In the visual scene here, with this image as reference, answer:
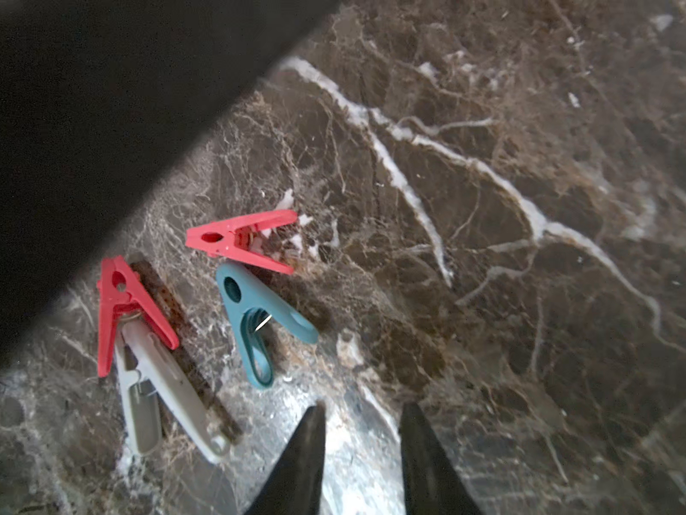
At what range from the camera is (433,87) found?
141 millimetres

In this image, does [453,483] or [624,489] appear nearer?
[453,483]

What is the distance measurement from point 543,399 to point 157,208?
0.212 m

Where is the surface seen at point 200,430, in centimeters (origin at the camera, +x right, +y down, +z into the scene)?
(-6.5, 7.5, 13.8)

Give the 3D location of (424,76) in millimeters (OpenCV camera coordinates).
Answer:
(41, -85, 143)

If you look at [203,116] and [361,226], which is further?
[203,116]

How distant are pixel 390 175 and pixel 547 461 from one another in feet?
0.444

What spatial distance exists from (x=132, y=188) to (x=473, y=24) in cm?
20.2

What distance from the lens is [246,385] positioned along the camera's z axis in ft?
0.484

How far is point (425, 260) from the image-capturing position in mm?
134

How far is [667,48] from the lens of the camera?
120 millimetres

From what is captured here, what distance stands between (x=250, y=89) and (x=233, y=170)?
0.043m

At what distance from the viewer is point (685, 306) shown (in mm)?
110

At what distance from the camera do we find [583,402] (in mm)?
115

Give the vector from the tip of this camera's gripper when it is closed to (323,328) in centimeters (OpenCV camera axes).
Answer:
(-1.6, -1.8, 4.7)

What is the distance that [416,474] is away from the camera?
0.072 meters

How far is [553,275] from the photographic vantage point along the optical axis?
122mm

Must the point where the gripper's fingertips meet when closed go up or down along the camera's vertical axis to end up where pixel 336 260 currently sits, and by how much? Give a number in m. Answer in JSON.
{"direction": "up", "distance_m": 0.049}

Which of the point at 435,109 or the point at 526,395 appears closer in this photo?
the point at 526,395

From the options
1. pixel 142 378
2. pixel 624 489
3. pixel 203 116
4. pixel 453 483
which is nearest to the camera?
pixel 453 483

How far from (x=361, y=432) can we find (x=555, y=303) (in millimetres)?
102

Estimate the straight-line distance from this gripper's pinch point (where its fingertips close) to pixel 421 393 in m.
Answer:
0.045

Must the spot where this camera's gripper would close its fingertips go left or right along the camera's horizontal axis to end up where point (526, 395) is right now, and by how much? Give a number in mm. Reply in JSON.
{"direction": "right", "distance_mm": 73}

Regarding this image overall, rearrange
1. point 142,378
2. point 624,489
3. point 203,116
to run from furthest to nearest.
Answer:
point 203,116 > point 142,378 > point 624,489

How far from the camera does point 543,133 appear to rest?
0.128 meters

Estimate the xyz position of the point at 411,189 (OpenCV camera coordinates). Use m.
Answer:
(0.034, -0.031, 0.139)

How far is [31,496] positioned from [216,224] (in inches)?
6.87
